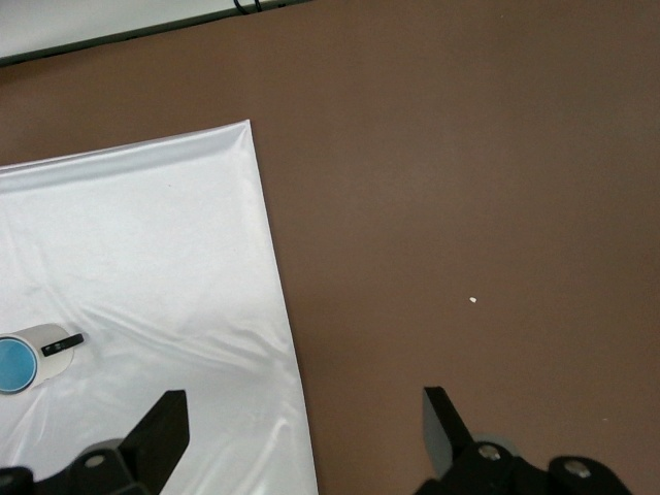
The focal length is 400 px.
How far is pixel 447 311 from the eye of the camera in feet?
2.125

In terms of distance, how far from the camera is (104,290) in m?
0.654

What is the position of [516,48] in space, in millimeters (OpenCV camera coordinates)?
(293, -319, 630)

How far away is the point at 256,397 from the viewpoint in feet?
2.152

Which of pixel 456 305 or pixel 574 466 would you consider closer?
pixel 574 466

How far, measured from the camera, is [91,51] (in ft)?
2.110

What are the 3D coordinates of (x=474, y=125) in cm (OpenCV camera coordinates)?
(22.8, -19.8, 63.6)

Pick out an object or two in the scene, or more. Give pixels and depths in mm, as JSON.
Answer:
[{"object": "mug", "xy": [46, 347], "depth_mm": 589}, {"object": "small pale crumb", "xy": [473, 300], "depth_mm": 646}, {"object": "cup", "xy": [15, 367], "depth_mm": 564}]

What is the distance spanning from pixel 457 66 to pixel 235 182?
400 millimetres

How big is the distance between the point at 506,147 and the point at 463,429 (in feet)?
2.004

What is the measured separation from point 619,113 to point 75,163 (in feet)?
2.891

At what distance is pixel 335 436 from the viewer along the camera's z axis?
0.659m

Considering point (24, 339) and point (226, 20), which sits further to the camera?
point (226, 20)

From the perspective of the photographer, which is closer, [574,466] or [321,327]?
[574,466]

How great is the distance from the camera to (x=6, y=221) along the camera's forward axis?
651mm

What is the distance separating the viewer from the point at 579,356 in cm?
64.7

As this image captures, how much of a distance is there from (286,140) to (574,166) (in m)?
0.466

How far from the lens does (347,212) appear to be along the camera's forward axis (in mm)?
645
